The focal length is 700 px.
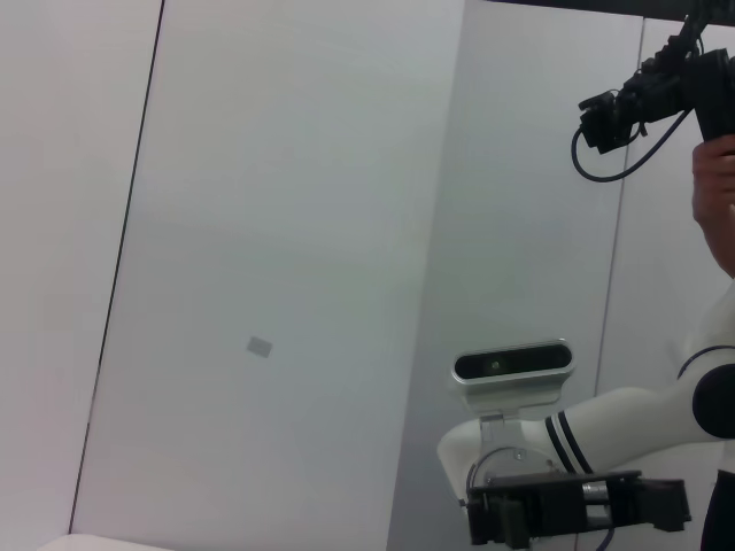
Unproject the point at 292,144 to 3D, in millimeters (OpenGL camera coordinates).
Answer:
(-82, 163, -850)

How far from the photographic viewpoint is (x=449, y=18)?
856mm

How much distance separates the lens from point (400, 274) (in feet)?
2.786

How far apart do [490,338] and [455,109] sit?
38.8cm

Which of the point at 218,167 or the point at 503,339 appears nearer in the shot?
the point at 218,167

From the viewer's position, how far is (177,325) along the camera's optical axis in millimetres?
835

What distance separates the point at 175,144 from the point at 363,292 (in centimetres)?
28.8

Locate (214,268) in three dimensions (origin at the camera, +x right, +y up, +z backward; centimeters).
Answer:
(-17.5, 1.2, -84.1)

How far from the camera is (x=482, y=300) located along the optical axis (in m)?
1.143

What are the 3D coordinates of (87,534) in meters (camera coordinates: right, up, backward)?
(-0.315, -0.298, -0.820)

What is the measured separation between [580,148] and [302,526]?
751 mm

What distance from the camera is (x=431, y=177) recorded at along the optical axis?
0.855 metres

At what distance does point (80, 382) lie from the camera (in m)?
0.801

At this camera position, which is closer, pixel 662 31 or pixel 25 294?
pixel 25 294

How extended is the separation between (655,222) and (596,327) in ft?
0.664

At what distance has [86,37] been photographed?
821mm

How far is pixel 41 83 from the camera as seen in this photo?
2.655 feet

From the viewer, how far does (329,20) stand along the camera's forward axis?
0.856 metres

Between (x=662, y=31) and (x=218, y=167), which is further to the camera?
(x=662, y=31)

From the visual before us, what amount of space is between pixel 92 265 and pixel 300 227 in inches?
9.54

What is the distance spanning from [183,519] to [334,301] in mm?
309
